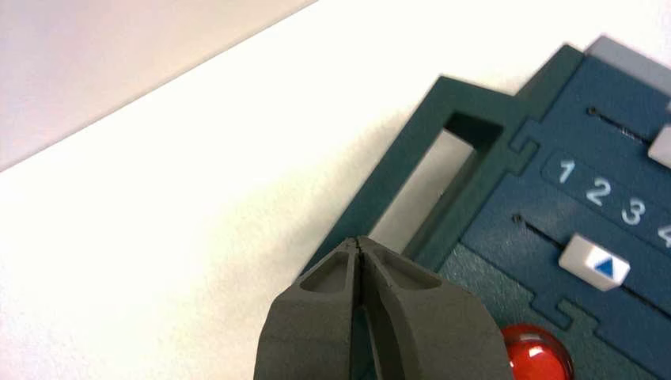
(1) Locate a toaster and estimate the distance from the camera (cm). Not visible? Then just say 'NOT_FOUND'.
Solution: NOT_FOUND
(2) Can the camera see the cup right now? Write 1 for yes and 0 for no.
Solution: 0
(3) Where in the image do you see any slider, and how far from the camera (in cm)? Not visible? Then just say 'NOT_FOUND'.
Solution: <593, 265>, 13 cm
